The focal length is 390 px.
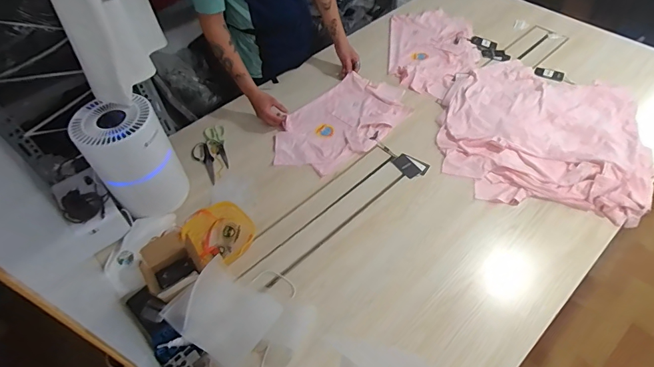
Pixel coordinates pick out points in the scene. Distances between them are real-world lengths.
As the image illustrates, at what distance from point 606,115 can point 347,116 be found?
2.800 ft

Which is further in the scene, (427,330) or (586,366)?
(586,366)

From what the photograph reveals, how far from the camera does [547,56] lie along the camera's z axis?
159.1 cm

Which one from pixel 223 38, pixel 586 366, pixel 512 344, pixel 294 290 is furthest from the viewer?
pixel 586 366

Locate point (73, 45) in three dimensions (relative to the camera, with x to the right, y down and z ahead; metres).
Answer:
(-0.612, -0.334, 0.944)

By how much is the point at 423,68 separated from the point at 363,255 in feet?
2.817

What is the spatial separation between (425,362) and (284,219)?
52.2cm

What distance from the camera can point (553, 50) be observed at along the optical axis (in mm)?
1612

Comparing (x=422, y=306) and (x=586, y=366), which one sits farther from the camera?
(x=586, y=366)

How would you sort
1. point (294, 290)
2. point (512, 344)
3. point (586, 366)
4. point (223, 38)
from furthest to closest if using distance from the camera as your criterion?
point (586, 366)
point (223, 38)
point (294, 290)
point (512, 344)

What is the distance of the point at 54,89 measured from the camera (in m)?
1.022

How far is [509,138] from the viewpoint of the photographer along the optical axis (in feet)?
4.113

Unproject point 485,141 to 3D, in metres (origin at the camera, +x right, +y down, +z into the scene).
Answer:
(0.501, -0.131, 1.232)

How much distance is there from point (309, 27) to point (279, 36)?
132 millimetres

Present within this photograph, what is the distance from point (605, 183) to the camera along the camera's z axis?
3.573ft

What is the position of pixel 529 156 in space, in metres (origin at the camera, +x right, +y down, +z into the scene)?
(0.618, -0.082, 1.194)

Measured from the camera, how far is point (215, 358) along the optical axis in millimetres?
884

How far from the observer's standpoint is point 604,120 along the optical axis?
4.182 feet

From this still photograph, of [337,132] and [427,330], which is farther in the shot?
[337,132]

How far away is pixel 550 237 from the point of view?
105.4 centimetres

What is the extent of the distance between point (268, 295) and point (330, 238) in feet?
0.743

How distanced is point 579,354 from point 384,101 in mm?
1313

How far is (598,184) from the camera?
3.599 ft
